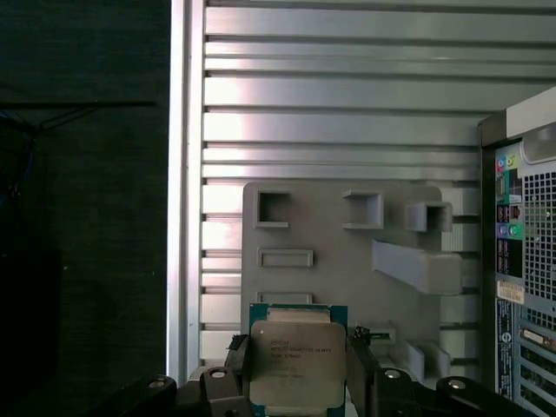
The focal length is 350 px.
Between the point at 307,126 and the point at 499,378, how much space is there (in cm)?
34.1

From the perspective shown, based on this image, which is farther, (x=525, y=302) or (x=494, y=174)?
(x=494, y=174)

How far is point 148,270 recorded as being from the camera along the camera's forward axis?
1.196 metres

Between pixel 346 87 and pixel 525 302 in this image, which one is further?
pixel 346 87

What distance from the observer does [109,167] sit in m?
1.208

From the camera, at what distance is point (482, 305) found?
365 millimetres

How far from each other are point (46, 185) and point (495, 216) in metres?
1.350

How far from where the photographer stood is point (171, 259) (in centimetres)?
37.3

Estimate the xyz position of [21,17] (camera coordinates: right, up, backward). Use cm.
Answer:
(-91.9, 70.3, -122.6)

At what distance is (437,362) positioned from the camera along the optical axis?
34.3 cm

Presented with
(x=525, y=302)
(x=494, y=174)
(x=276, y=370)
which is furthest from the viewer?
(x=494, y=174)

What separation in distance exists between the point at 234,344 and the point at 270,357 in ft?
0.064

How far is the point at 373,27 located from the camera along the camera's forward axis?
382 millimetres

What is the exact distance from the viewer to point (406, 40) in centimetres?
38.3

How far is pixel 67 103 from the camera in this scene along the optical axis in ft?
3.378

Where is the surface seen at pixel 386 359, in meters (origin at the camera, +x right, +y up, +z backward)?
(0.116, -0.155, -0.364)

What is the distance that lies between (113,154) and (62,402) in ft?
2.917
